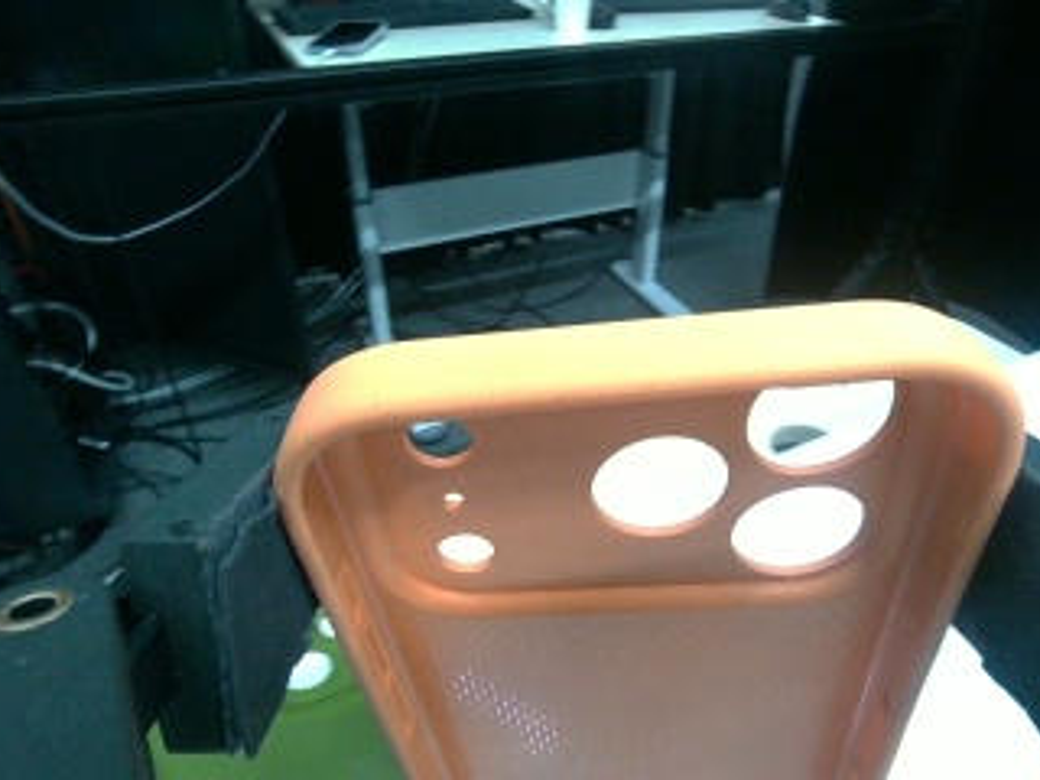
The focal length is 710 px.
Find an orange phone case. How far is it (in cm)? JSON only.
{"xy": [648, 537], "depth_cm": 8.5}
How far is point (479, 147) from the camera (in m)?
1.82
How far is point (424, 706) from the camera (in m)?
0.10
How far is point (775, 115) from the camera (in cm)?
232.8
